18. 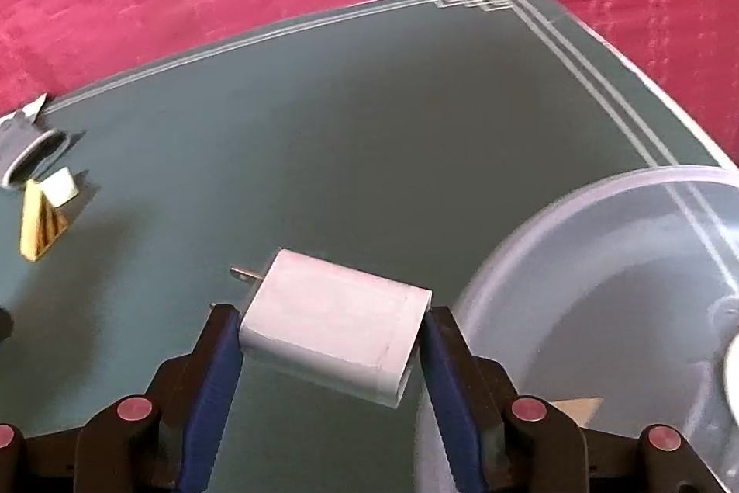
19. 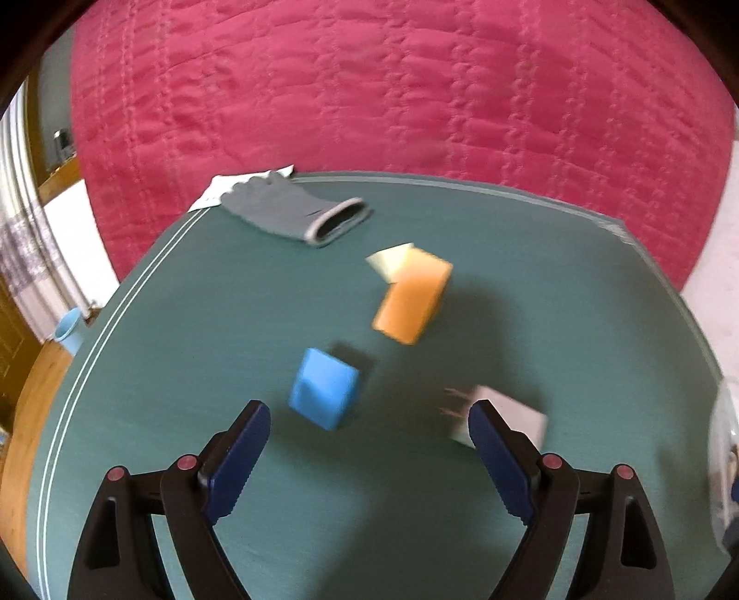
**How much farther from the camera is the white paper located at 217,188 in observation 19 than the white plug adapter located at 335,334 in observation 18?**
25.0 centimetres.

